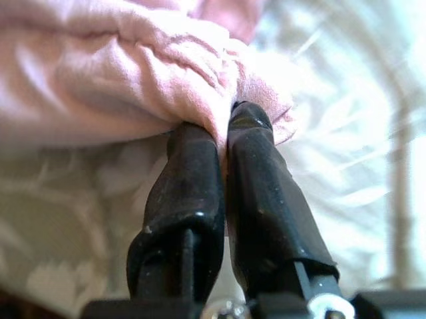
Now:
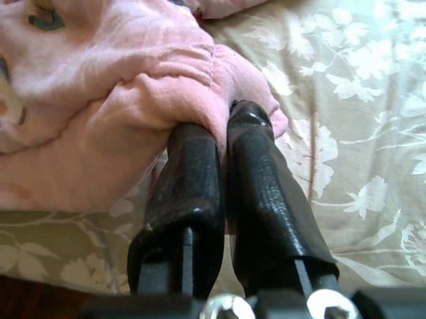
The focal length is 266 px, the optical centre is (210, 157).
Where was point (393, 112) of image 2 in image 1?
out of view
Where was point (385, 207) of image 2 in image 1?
out of view
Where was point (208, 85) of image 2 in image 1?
moved
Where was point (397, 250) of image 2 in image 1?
out of view
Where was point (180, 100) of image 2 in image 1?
moved
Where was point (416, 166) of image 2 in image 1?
out of view
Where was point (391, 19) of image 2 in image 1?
out of view
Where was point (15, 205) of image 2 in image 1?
out of view
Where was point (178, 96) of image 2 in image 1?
moved
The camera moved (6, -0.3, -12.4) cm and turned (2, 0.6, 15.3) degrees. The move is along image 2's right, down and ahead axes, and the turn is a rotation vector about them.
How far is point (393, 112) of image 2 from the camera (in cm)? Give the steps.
In image 1: out of view, so can't triangulate
Estimated depth: about 33.2 cm
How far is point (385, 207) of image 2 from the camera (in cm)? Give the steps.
In image 1: out of view, so can't triangulate
Estimated depth: about 29.3 cm
